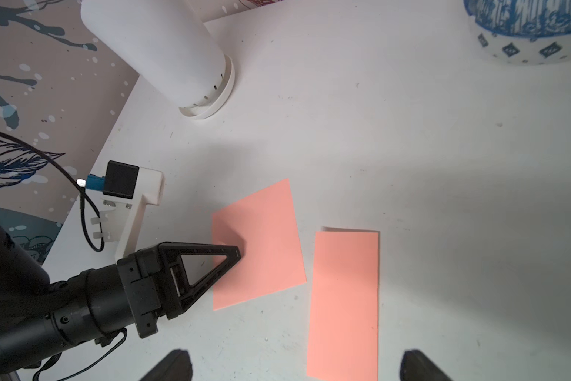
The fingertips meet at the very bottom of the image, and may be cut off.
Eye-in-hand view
1. Before grasping the paper located at <343, 343>, does the gripper need to go left?
[1] Yes [2] No
[2]
2. How far in front of the end effector tip, along its axis, is the paper located at <343, 343>?
[1] 8.5 centimetres [2] 5.2 centimetres
[1]
